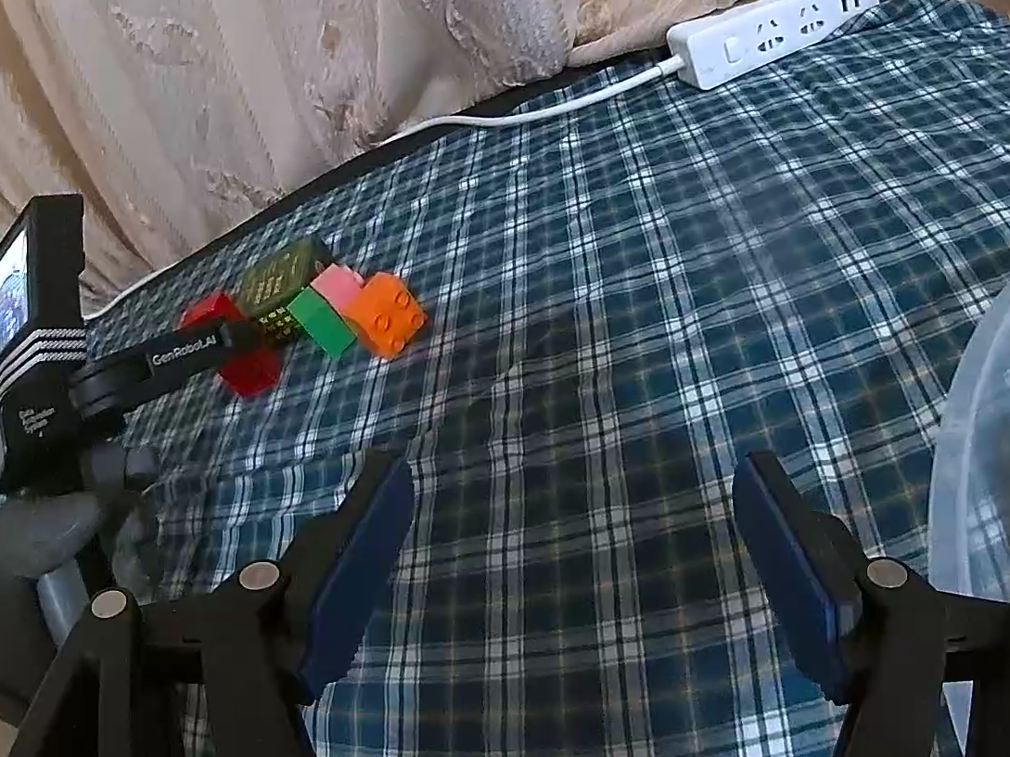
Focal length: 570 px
**Question:** Sweeping a ruler's edge bottom-to-top across the picture, which object does it meet first, the orange brick at (385, 314) or the white power strip?
**Answer:** the orange brick

**Question:** If this image were split down the middle into two tiles, which tile would hold the part of the blue plaid cloth at (663, 281), right or left?
**Answer:** right

**Question:** Treating the image as a 2D array with row 0 at the bottom, is the white power strip in a lower-numbered row than the green brick at (313, 311)?
**Answer:** no

**Question:** Is the green brick at (313, 311) less or more of a hazard to an arm working on the right side of the view than to one on the left?
**Answer:** less

**Question:** After a horizontal flip of the picture, would the orange brick at (385, 314) sit further to the right or left than the white power strip?
**Answer:** right

**Question:** From the camera's view, which side of the orange brick at (385, 314) faces away from the white power strip, right or left, so a sideways reach there won't hit the white power strip?
**Answer:** left

